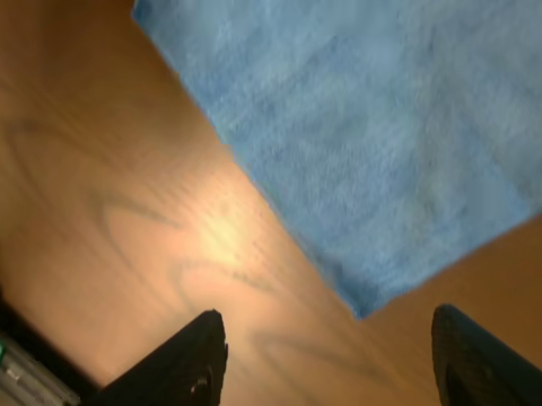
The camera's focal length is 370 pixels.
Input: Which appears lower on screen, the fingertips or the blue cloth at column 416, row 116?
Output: the fingertips
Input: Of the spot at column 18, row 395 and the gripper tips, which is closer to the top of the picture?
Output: the gripper tips
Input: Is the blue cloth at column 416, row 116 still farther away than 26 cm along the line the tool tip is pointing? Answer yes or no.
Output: no
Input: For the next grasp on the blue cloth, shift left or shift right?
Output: right
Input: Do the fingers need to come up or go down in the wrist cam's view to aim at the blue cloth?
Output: up
